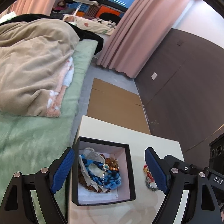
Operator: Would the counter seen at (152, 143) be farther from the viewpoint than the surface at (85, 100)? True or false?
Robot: False
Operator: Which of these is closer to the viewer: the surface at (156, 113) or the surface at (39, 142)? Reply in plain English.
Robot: The surface at (39, 142) is nearer.
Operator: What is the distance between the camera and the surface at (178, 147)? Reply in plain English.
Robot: 39.1 cm, roughly.
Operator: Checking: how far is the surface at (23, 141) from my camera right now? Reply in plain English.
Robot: 16.0 cm.
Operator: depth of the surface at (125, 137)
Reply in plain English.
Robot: Roughly 30.0 cm from the viewpoint.
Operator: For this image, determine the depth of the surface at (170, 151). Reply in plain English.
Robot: The surface at (170, 151) sits about 35.0 cm away.
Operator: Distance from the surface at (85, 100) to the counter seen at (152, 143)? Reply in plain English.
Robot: That's roughly 76.8 cm.
